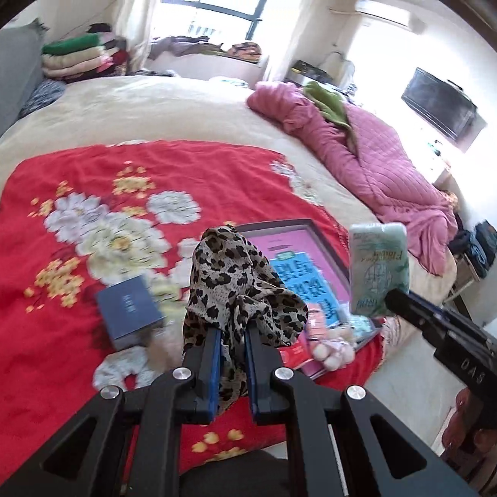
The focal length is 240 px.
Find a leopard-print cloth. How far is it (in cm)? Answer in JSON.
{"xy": [236, 275], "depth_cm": 12.4}
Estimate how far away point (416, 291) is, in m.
0.576
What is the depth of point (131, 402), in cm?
6.8
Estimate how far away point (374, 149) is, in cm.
82.4
